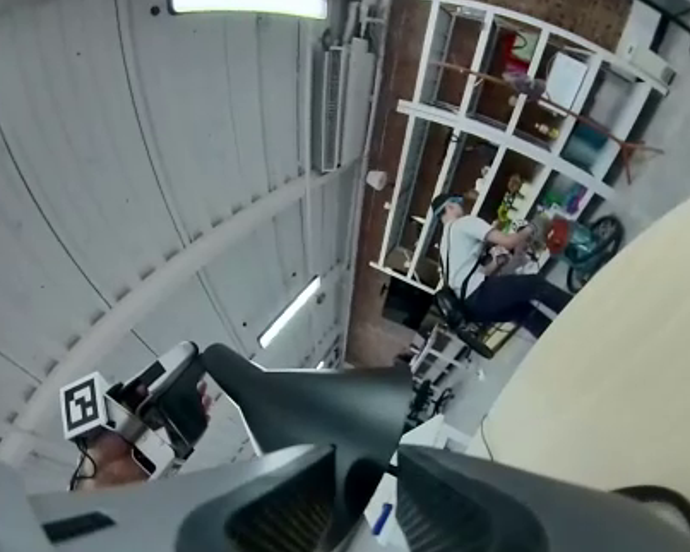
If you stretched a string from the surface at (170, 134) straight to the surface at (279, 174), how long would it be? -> 1.19 m or so.
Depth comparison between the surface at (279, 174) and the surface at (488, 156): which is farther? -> My answer is the surface at (279, 174).
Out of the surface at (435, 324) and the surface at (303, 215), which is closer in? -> Should be the surface at (303, 215).
